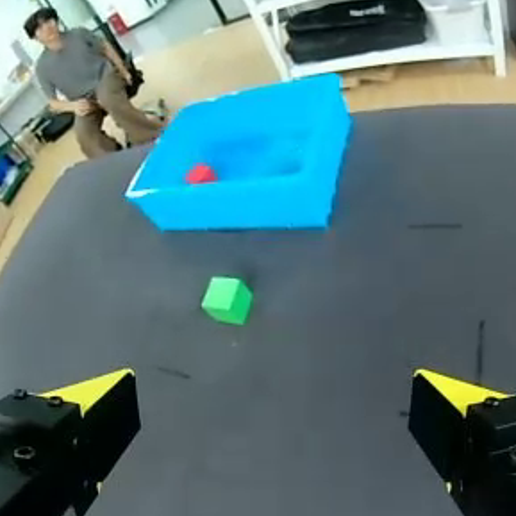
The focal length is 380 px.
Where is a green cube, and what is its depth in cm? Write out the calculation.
Location: (225, 299)
Edge pixels: (206, 294), (249, 306)
Span in pixels = sqrt((249 - 206)^2 + (306 - 294)^2) = 45 px
Actual span: about 3.9 cm
Depth = focal length * actual span / span in pixels = 380 * 3.9 / 45 = 32.9 cm
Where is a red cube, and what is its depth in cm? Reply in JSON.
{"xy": [202, 174], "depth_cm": 43.3}
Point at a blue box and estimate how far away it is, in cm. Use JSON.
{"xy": [274, 141], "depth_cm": 46.9}
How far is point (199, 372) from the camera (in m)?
0.318
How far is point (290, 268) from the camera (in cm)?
34.9
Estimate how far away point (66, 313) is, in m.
0.435
